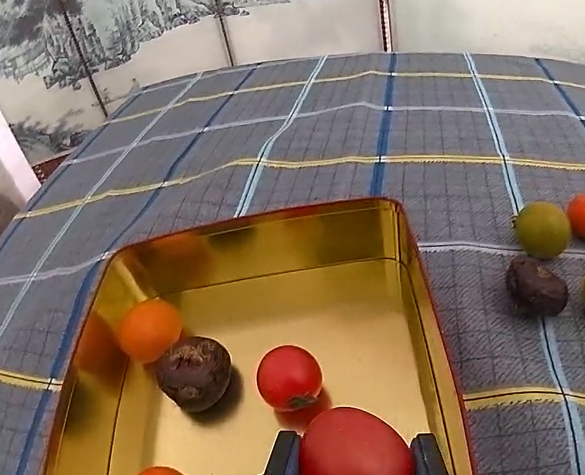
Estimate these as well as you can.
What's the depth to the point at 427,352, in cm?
Around 19.9 cm

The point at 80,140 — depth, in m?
Around 1.454 m

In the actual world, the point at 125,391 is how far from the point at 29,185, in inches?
Around 69.5 in

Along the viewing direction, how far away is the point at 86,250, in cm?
Around 35.7 cm

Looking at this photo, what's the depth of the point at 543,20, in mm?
Around 730 mm

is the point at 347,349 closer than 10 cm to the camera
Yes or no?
No

